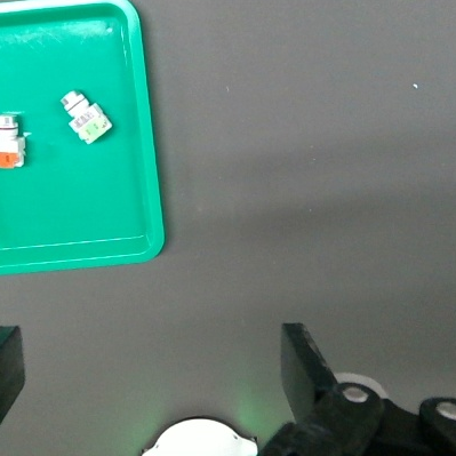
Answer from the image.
**Question:** sideways + vertical offset from gripper axis to the orange-capped white switch
I need it in mm. Roughly is fine.
**Answer:** 202 to the left, then 77 up

**Question:** How far forward until the jaws are level with the green tray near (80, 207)? I need it in mm. Roughly is fine. Leave out the unit.
**Answer:** 425

**Question:** Report the depth value at the orange-capped white switch. I need it in mm. Roughly is fine. Leave out the unit.
**Answer:** 536

**Question:** From the wrist camera view, is the green tray on the gripper's left side?
**Answer:** yes

